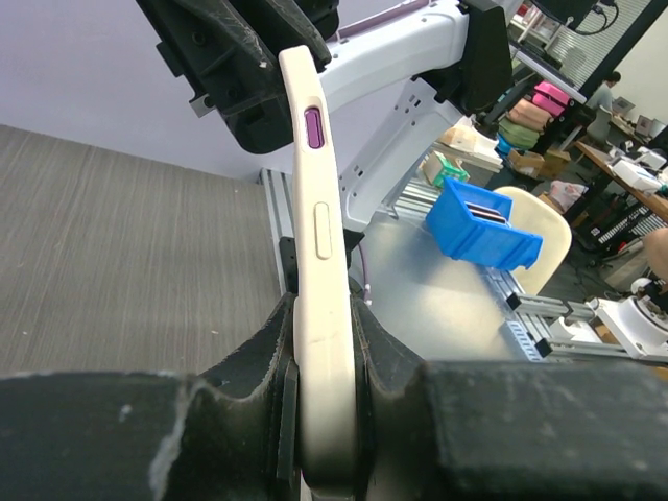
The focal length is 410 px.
Q: Is the spot at pixel (470,284) nearer than 2000 millimeters to the camera or not?
A: Yes.
Q: Distance of the spot at pixel (506,137) from the lens?
A: About 4190 millimeters.
Q: What is the distance between the camera and the spot at pixel (639,361)?
A: About 850 millimeters.
Q: How far is the spot at pixel (141,39) located from the spot at pixel (351,395)?
A: About 704 millimeters.
Q: Give the depth of the spot at pixel (141,39) relative to the camera.
A: About 614 millimeters.
